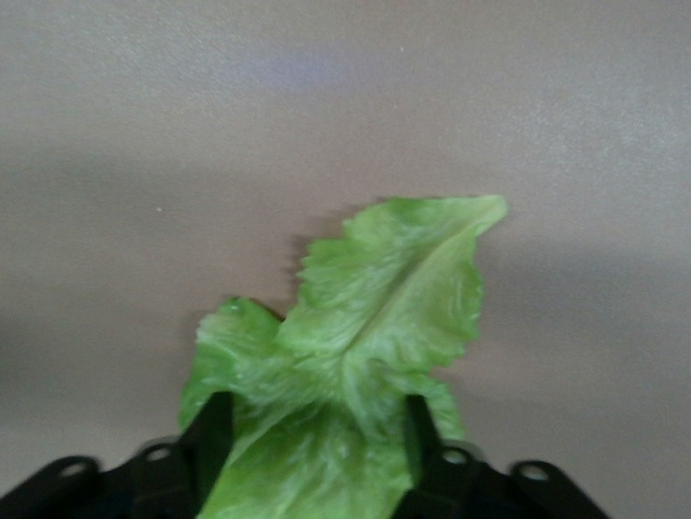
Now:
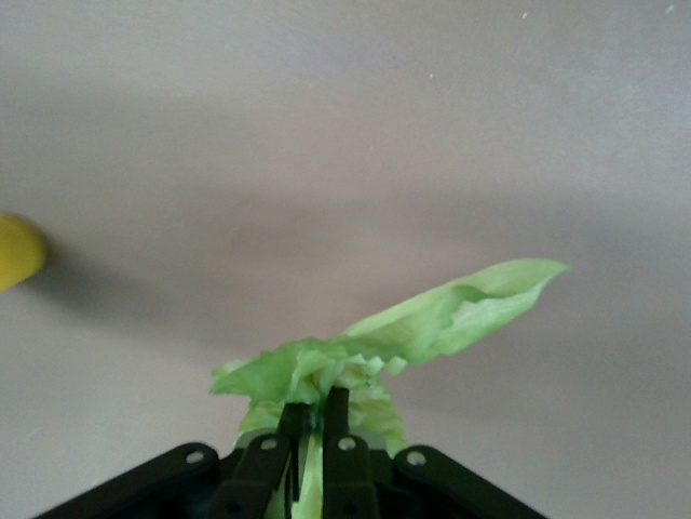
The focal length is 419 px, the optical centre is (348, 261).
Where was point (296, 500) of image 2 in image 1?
moved
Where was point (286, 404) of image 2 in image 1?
on the gripper
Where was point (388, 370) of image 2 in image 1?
moved
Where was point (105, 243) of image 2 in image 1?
out of view
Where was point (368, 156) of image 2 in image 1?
[397, 65]
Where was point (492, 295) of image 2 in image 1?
moved
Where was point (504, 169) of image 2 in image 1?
[635, 85]
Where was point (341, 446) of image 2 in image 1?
on the gripper
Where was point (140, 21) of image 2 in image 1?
out of view
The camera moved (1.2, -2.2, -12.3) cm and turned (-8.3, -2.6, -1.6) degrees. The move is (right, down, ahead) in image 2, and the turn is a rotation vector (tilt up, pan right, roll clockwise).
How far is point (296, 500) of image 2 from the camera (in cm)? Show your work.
In image 1: it moved, so can't triangulate
Estimated depth: about 13.4 cm
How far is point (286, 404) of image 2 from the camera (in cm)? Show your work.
In image 1: it moves with the camera, so can't triangulate
Estimated depth: about 14.3 cm
